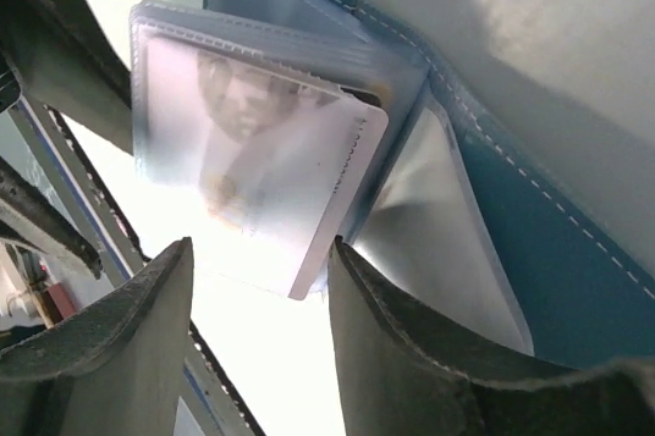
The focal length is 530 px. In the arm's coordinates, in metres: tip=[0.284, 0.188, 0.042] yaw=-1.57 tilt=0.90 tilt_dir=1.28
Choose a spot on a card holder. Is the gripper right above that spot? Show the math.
Card holder: pixel (604, 314)
Where the gripper would land: (263, 248)
Gap right in the image ≈ 0.075 m
Gap up in the image ≈ 0.020 m, after correcting for the viewing angle (in raw pixels, the point is below the landing spot)
Image right, in the arm's axes = (cos(yaw), sin(yaw)) = (cos(-1.57), sin(-1.57)) = (0.001, -1.000)
Image up, in the arm's axes = (-sin(yaw), cos(yaw)) = (1.000, 0.001)
Move = gap right × image right + gap up × image up = 0.075 × (0.001, -1.000) + 0.020 × (1.000, 0.001) = (0.020, -0.075) m
New position = tip + move = (0.284, 0.188) + (0.020, -0.075) = (0.304, 0.113) m
Distance to move = √(0.020² + (-0.075)²) = 0.078 m
Lined up (within 0.02 m)? 0.078 ≥ 0.02, so no
